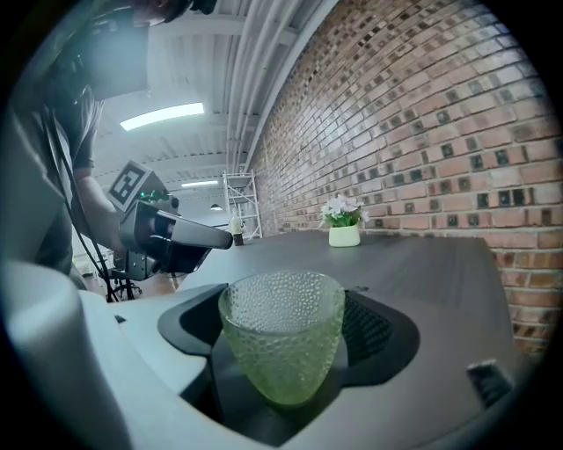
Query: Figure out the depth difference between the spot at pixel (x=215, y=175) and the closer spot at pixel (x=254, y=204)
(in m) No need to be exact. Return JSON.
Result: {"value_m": 1.7}
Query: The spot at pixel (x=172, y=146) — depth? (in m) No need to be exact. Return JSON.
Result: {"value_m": 2.4}
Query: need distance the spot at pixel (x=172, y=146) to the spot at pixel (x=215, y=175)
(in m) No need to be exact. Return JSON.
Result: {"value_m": 2.1}
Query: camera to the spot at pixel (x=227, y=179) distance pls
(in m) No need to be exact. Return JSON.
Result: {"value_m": 2.6}
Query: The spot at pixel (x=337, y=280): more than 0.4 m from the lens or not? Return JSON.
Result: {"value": false}
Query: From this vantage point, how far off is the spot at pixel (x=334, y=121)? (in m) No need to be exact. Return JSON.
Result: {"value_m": 0.7}
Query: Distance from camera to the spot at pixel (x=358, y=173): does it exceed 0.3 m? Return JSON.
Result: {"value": true}
